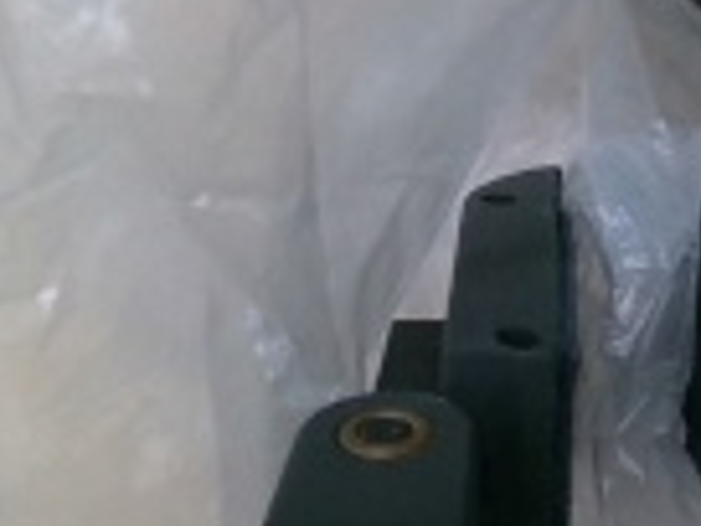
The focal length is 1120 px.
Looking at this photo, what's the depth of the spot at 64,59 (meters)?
0.128
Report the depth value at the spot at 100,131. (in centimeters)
12.6
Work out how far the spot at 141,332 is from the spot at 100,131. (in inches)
0.9
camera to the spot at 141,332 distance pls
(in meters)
0.120
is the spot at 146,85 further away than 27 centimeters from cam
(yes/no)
No
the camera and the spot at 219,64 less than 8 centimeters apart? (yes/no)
No
